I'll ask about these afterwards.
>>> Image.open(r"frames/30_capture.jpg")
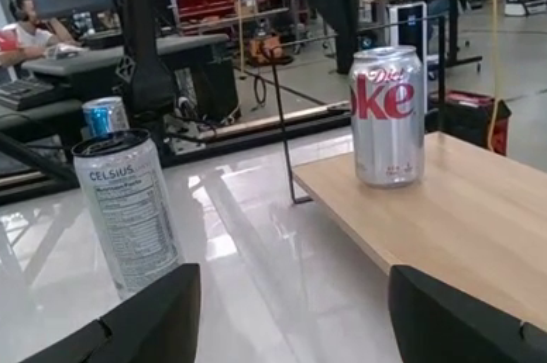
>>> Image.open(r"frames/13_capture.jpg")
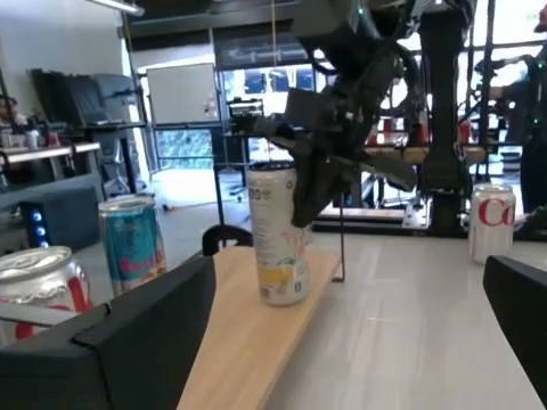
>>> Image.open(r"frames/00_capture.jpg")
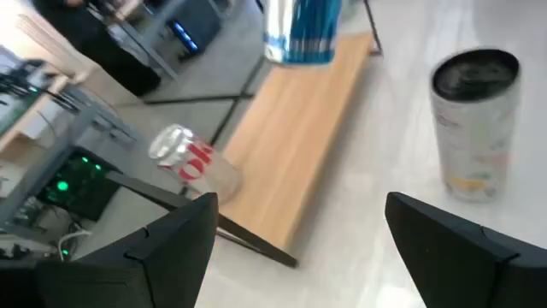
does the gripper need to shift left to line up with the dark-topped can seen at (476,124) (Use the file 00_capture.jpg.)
No

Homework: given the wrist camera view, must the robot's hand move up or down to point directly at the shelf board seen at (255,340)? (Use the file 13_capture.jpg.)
Down

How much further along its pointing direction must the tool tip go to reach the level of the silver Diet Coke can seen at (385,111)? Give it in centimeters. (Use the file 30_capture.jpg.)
~32.4 centimeters

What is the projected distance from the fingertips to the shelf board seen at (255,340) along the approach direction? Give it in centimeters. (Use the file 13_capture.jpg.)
~20.0 centimeters

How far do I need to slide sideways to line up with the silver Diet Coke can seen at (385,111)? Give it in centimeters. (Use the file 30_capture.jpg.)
10.7 centimeters to the right

